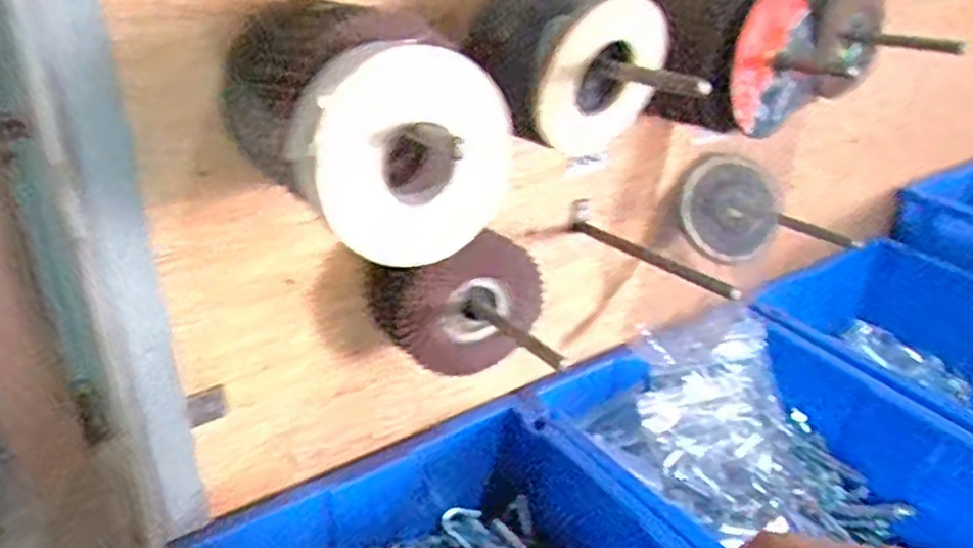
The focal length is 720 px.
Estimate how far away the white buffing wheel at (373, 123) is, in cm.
32.8
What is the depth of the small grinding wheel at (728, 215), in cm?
64.5
